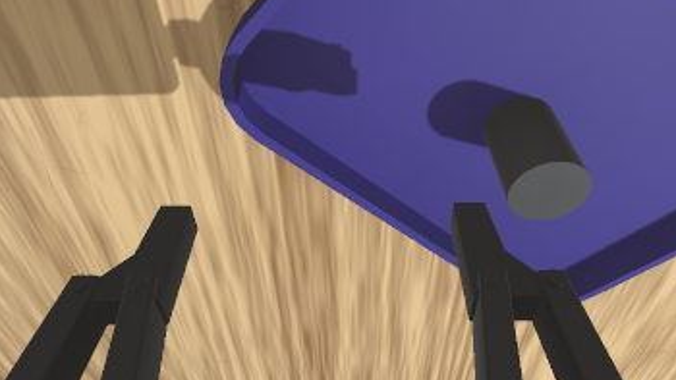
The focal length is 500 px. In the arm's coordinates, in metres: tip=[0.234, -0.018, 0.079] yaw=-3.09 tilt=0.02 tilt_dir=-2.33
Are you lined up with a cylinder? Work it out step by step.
Cylinder: pixel (535, 159)
Going straight down, the gripper lands at: (327, 109)
Offset right in the picture: about 0.070 m
Offset up in the picture: about 0.002 m
Picture right, in the arm's axes = (cos(yaw), sin(yaw)) = (cos(-3.09), sin(-3.09)) = (-0.999, -0.052)
Picture up, in the arm's axes = (-sin(yaw), cos(yaw)) = (0.052, -0.999)
Move = offset right * picture right + offset up * picture up = 0.070 * (-0.999, -0.052) + 0.002 * (0.052, -0.999) = (-0.070, -0.006) m
New position = tip + move = (0.234, -0.018) + (-0.070, -0.006) = (0.164, -0.024) m
Distance to move = sqrt((-0.070)^2 + (-0.006)^2) = 0.070 m
Lined up (within 0.02 m)? 0.070 >= 0.02, so no
